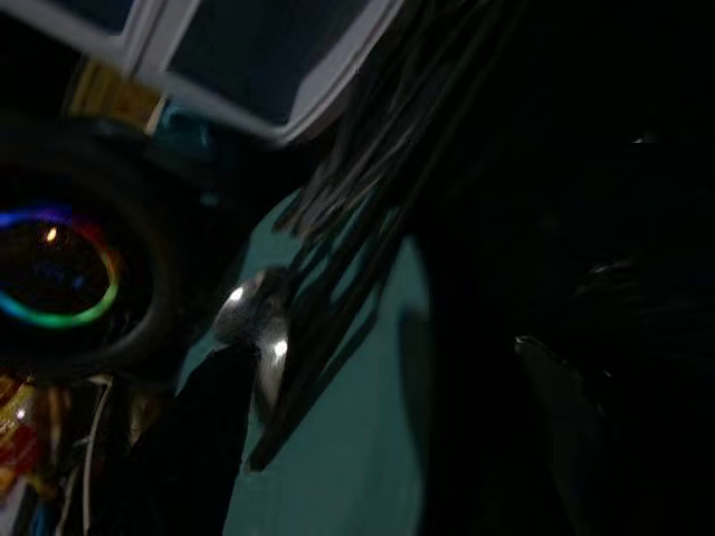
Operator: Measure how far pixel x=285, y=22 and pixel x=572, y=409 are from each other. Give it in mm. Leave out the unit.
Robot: 277
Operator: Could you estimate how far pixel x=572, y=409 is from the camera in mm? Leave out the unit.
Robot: 78
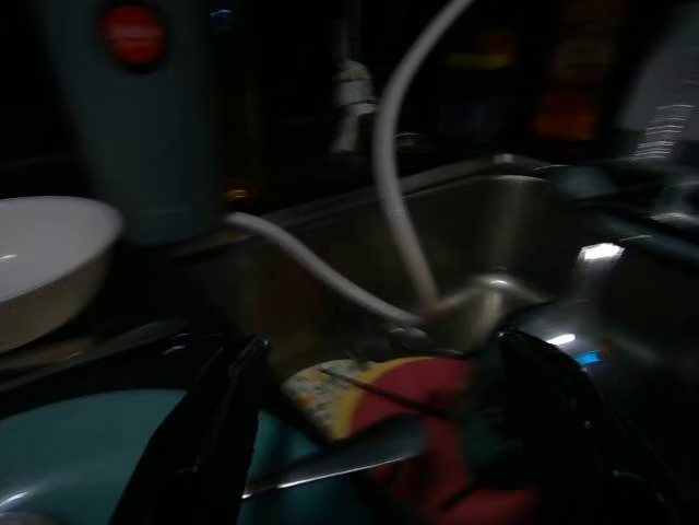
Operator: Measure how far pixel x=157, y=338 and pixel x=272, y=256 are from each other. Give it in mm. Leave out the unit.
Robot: 190
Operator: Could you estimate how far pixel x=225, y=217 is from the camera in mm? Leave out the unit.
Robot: 420
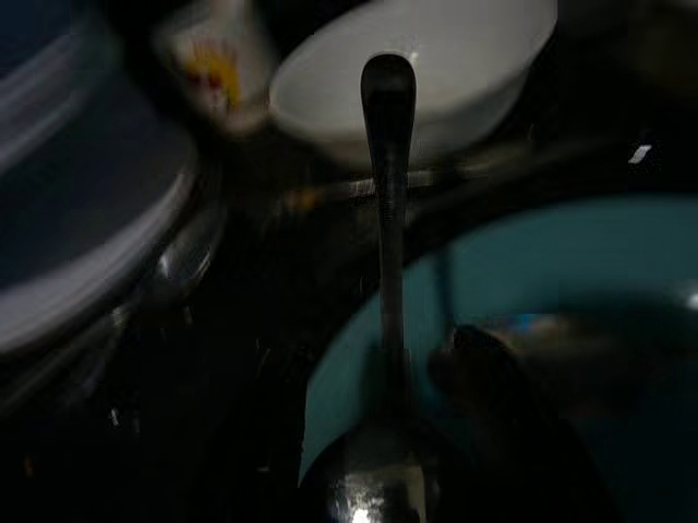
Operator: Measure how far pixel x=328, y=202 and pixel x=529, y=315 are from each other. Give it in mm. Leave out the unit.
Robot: 130
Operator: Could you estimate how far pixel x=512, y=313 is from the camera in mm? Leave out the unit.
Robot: 166
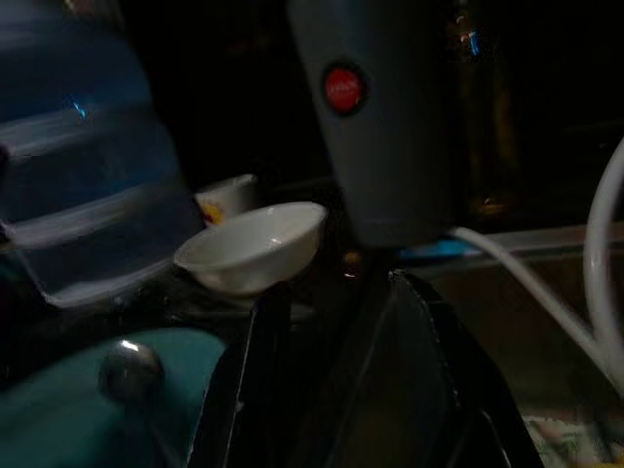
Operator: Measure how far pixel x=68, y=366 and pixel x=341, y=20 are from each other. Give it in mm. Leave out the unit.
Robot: 365
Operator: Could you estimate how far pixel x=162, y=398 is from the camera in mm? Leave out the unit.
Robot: 248
